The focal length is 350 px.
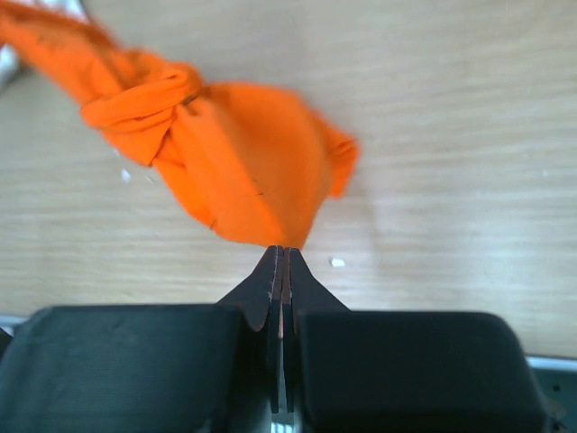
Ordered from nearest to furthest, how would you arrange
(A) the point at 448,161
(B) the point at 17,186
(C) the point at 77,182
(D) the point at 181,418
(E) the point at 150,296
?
1. (D) the point at 181,418
2. (A) the point at 448,161
3. (E) the point at 150,296
4. (C) the point at 77,182
5. (B) the point at 17,186

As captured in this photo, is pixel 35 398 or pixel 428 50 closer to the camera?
pixel 35 398

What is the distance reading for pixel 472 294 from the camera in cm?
38.3

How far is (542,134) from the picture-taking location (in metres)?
0.371

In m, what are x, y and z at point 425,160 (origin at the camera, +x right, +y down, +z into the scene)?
(0.156, -0.064, 0.405)

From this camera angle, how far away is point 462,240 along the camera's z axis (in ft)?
1.275

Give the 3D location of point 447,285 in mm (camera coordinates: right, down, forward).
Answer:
(176, 77, 391)

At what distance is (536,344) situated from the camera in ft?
1.188

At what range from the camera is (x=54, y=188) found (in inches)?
22.81

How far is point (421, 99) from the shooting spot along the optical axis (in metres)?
0.410

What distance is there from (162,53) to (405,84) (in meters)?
0.358

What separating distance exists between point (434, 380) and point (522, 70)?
0.457 m

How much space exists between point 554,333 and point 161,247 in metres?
0.485

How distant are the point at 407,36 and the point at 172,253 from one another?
1.366 feet

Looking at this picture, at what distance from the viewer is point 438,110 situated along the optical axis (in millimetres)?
403

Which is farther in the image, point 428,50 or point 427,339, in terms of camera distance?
point 428,50

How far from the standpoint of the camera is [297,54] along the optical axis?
0.461 metres

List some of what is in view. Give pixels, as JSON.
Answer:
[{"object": "orange shirt", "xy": [243, 181]}]
